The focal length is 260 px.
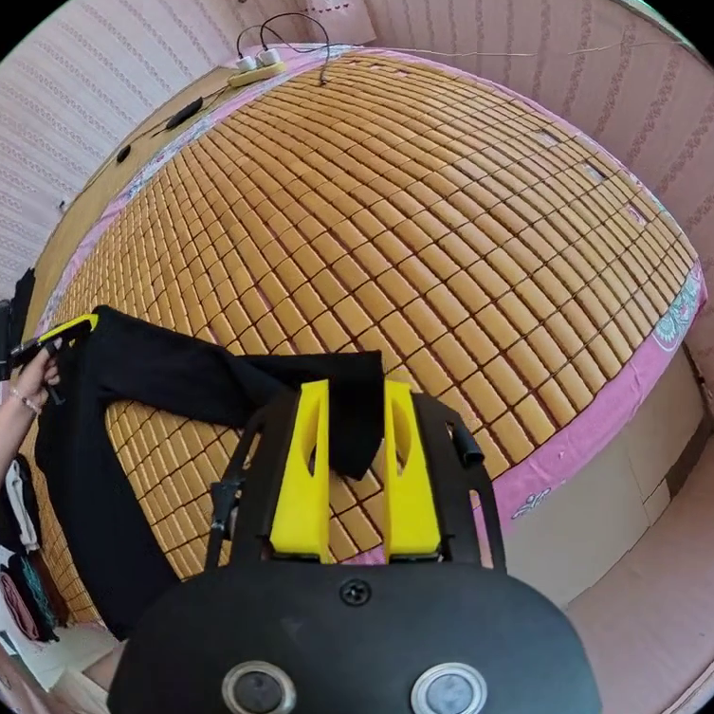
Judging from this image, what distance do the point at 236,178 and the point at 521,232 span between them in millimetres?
435

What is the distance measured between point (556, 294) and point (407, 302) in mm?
156

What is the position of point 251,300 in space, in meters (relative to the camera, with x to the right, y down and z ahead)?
(-0.124, -0.069, 0.297)

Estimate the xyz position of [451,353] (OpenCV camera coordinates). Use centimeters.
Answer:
(8.6, -0.4, 23.3)

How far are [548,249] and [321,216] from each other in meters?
0.265

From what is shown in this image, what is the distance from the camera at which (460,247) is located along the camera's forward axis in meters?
0.257

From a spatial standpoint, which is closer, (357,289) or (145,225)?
(357,289)

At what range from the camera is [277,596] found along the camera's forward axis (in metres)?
0.038

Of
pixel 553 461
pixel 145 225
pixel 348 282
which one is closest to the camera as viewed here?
pixel 553 461

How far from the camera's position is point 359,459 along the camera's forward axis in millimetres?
221

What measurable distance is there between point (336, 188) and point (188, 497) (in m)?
0.436

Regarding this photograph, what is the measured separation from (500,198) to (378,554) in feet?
1.339

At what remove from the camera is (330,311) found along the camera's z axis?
270 millimetres

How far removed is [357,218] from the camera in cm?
29.2

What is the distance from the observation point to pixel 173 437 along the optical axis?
28.1 centimetres

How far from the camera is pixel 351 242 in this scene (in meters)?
0.285

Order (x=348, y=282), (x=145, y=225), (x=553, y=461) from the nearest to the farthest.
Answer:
(x=553, y=461), (x=348, y=282), (x=145, y=225)

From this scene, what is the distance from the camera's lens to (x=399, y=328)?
0.816 ft

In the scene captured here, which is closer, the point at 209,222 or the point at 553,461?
the point at 553,461

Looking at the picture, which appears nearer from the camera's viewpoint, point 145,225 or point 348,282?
point 348,282

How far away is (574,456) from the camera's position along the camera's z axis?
0.190 metres

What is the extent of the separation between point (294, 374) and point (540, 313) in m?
0.250

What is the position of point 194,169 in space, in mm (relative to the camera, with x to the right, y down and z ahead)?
(-340, -409, 427)
